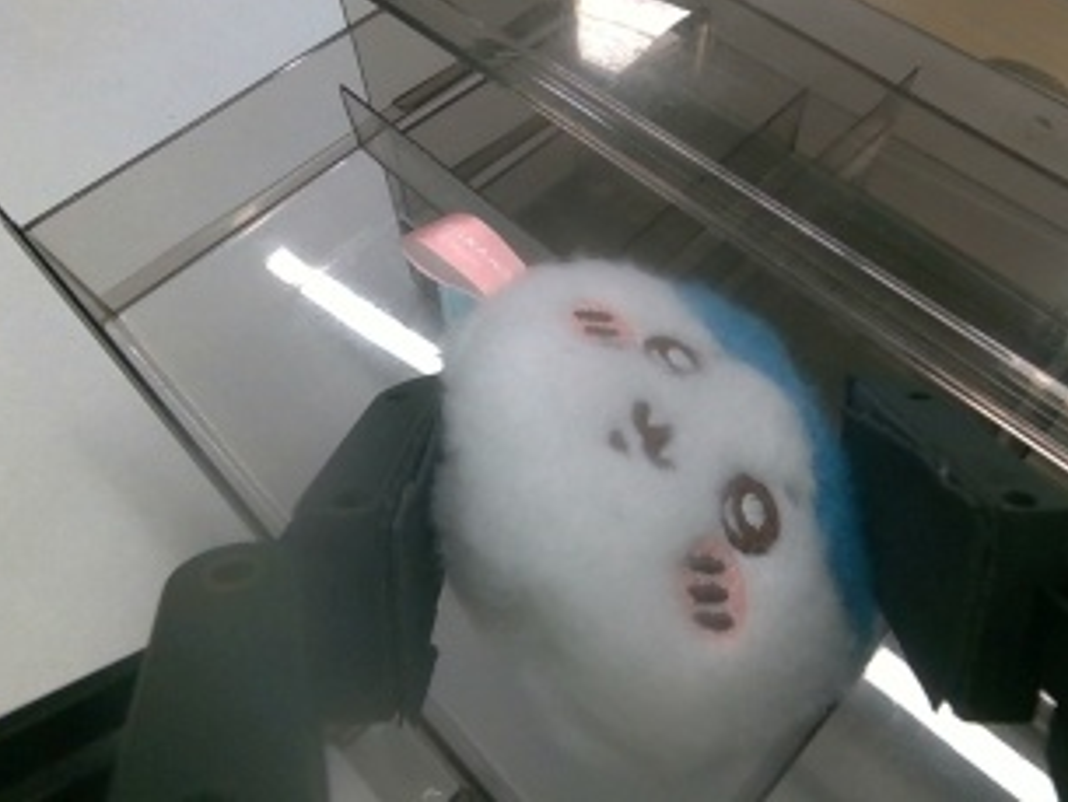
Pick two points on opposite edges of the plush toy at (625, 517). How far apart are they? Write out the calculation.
Physical size: about 5.1 cm
Endpoints: (446, 566), (838, 459)
Apparent size = sqrt((838 - 446)^2 + (566 - 459)^2) = 406 px
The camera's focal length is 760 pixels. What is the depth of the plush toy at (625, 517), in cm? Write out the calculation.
Depth = focal length * physical size / apparent size = 760 * 5.1 / 406 = 9.5 cm
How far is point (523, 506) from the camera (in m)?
0.087
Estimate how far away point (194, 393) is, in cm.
22.0
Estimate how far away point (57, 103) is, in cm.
28.2
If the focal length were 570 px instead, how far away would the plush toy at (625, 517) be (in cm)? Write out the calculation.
Depth = focal length * physical size / apparent size = 570 * 5.1 / 406 = 7.2 cm
